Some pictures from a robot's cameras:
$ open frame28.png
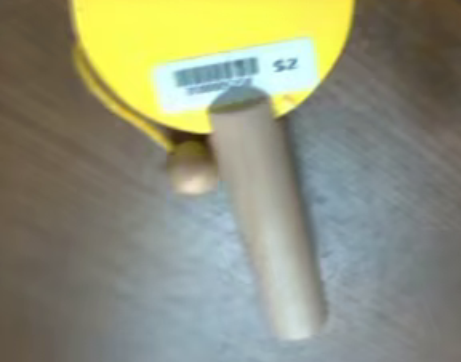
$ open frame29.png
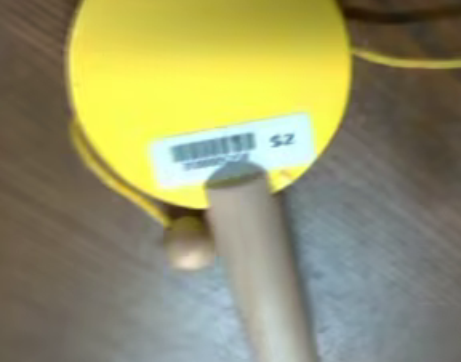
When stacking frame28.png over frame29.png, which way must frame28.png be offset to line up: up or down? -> Down
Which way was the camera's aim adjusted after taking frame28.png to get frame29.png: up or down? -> Up
